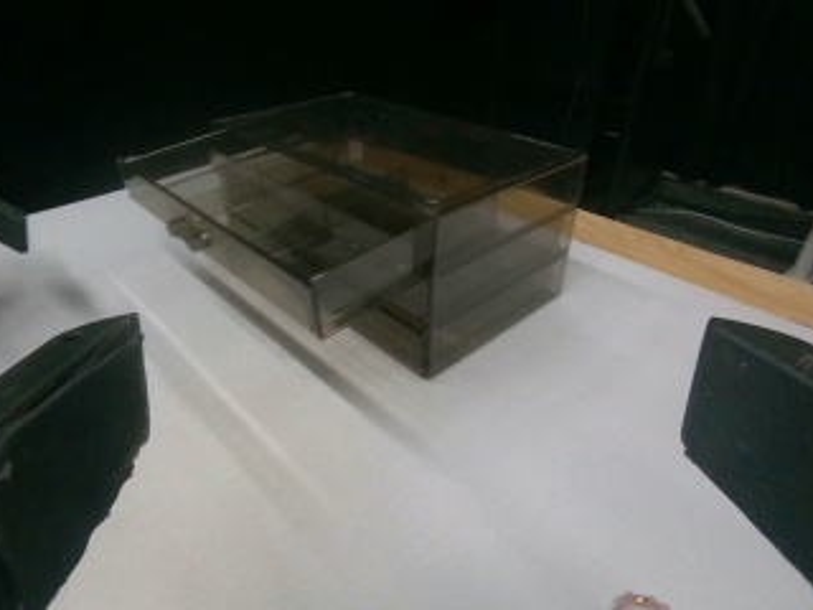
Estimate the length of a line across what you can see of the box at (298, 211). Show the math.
Physical span: about 31.4 cm
Edge pixels: (119, 165), (562, 279)
Apparent span = sqrt((562 - 119)^2 + (279 - 165)^2) = 457 px
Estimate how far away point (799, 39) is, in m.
1.67
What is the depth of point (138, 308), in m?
0.40
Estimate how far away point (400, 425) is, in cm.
29.5
